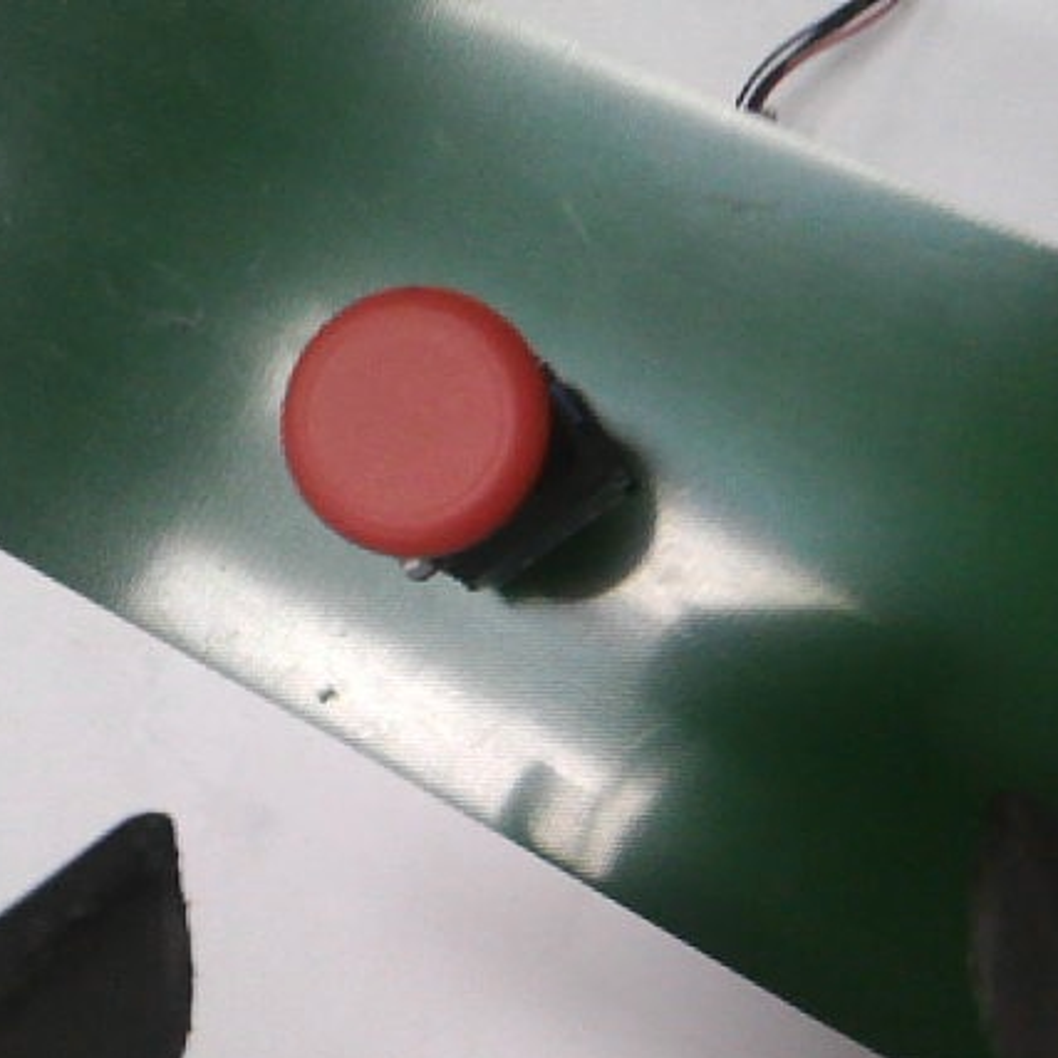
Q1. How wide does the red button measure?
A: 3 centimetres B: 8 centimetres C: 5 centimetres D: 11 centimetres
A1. A

